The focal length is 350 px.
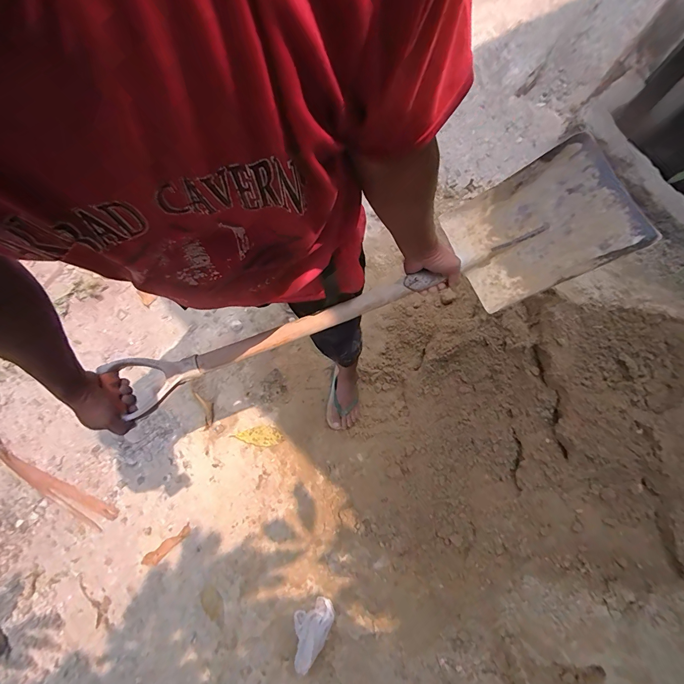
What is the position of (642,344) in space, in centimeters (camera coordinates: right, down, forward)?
(81.3, 0.8, 94.5)

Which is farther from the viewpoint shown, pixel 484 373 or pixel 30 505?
pixel 30 505

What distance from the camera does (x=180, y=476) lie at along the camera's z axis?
1.311 m

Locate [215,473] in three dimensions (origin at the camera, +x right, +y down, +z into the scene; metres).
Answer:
(-0.475, 0.492, 1.306)

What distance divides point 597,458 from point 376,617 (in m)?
0.813

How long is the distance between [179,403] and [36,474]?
57.9cm

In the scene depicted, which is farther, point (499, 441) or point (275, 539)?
point (275, 539)

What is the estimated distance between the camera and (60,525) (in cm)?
129.3

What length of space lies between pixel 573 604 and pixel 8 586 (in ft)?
6.041

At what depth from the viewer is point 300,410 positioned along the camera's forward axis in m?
1.318

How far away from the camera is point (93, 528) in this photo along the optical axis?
1.286m

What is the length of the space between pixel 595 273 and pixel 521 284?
1.932 ft

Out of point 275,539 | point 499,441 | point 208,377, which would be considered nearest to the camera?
point 499,441

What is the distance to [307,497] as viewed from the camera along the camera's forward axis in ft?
4.142

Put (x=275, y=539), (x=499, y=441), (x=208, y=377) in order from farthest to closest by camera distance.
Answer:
(x=208, y=377) → (x=275, y=539) → (x=499, y=441)

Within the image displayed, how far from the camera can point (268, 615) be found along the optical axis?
116.4 centimetres

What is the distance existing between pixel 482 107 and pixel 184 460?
6.081ft

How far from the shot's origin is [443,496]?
113.8cm

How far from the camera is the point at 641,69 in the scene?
3.899ft

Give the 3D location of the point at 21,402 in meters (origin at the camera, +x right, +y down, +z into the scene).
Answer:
(-1.230, 0.233, 1.340)

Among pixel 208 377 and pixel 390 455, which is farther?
pixel 208 377

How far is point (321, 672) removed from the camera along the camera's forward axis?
1113 millimetres

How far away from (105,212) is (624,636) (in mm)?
1381
